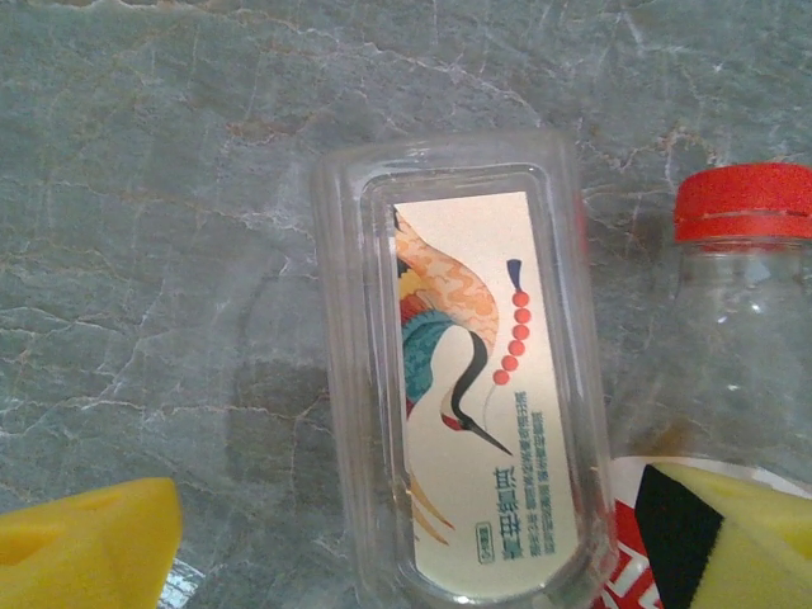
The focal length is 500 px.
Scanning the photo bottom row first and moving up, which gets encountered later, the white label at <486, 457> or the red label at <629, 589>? the white label
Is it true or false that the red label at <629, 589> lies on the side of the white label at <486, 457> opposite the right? false
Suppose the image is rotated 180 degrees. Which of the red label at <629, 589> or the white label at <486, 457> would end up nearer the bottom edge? the white label
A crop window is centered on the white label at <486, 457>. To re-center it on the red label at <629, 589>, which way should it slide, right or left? right
